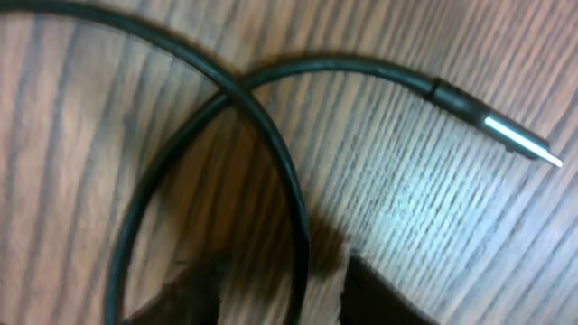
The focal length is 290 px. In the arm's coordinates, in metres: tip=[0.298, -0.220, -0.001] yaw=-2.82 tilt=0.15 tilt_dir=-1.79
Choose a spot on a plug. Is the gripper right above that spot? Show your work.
Plug: at (506, 135)
Going straight down, the gripper lands at: (284, 258)
Gap right in the image ≈ 0.064 m
Gap up in the image ≈ 0.044 m
Image right, in the arm's axes = (cos(yaw), sin(yaw)) = (cos(-2.82), sin(-2.82)) = (-0.949, -0.316)
Image up, in the arm's axes = (-sin(yaw), cos(yaw)) = (0.316, -0.949)
Move = gap right × image right + gap up × image up = 0.064 × (-0.949, -0.316) + 0.044 × (0.316, -0.949) = (-0.047, -0.062) m
Target = tip + move = (0.298, -0.220) + (-0.047, -0.062) = (0.251, -0.282) m
Distance to move = √((-0.047)² + (-0.062)²) = 0.078 m
Lined up (within 0.02 m)? 0.078 ≥ 0.02, so no
